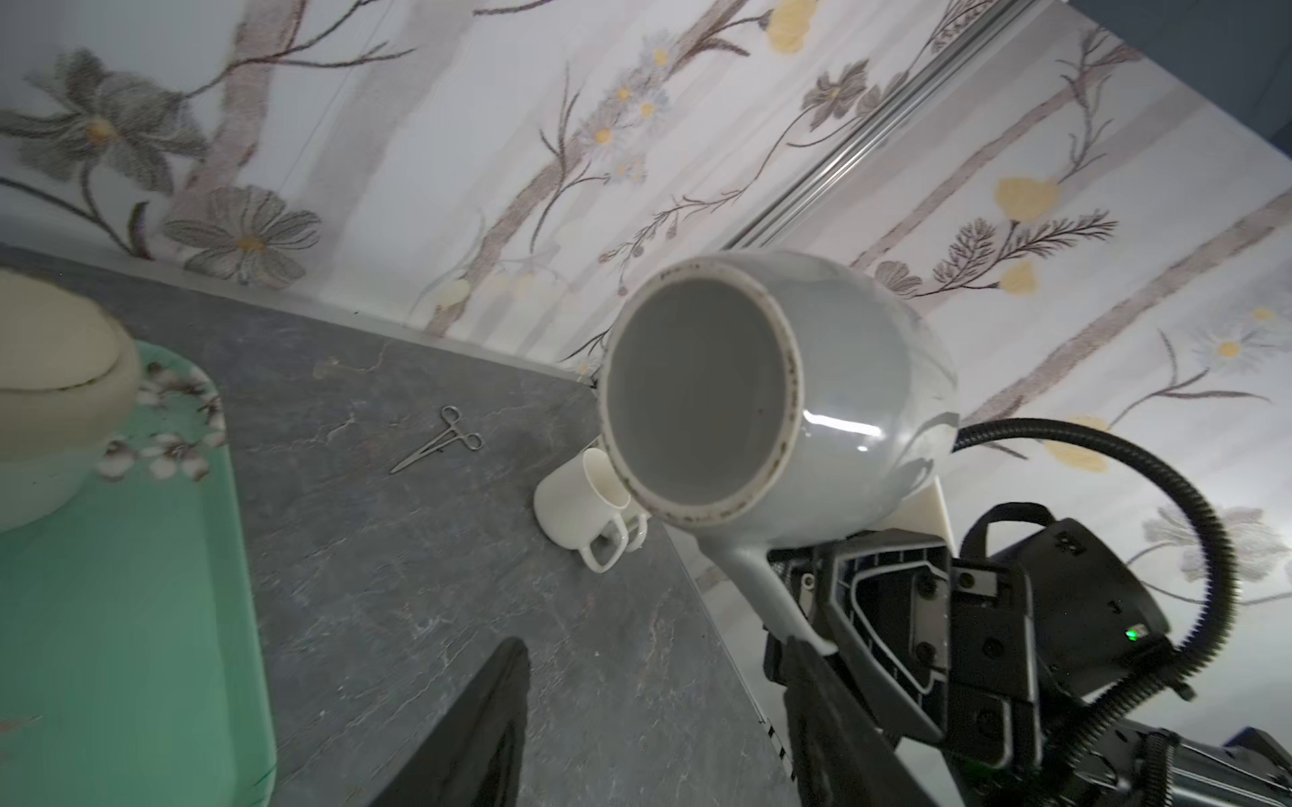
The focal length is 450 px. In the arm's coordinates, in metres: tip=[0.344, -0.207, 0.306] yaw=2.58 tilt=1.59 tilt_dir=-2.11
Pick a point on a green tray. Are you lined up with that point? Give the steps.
Green tray: pixel (132, 670)
Going straight down, the gripper lands: below the picture
Gap right in the picture ≈ -0.086 m
Gap up in the picture ≈ 0.094 m
Picture right, in the arm's axes = (cos(yaw), sin(yaw)) = (cos(2.58), sin(2.58)) = (-0.846, 0.533)
Picture up, in the arm's axes = (-sin(yaw), cos(yaw)) = (-0.533, -0.846)
Move = gap right × picture right + gap up × picture up = -0.086 × (-0.846, 0.533) + 0.094 × (-0.533, -0.846) = (0.023, -0.125) m
New position = tip + move = (0.344, -0.207) + (0.023, -0.125) = (0.367, -0.332) m
Distance to move = √(0.023² + (-0.125)²) = 0.127 m
Lined up (within 0.02 m)? 0.127 ≥ 0.02, so no
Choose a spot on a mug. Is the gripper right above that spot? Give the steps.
Mug: pixel (581, 497)
Going straight down, the gripper lands: below the picture
Gap right in the picture ≈ 0.107 m
Gap up in the picture ≈ 0.360 m
Picture right, in the arm's axes = (cos(yaw), sin(yaw)) = (cos(2.58), sin(2.58)) = (-0.846, 0.533)
Picture up, in the arm's axes = (-sin(yaw), cos(yaw)) = (-0.533, -0.846)
Move = gap right × picture right + gap up × picture up = 0.107 × (-0.846, 0.533) + 0.360 × (-0.533, -0.846) = (-0.282, -0.248) m
New position = tip + move = (0.344, -0.207) + (-0.282, -0.248) = (0.062, -0.455) m
Distance to move = √((-0.282)² + (-0.248)²) = 0.376 m
Lined up (within 0.02 m)? 0.376 ≥ 0.02, so no
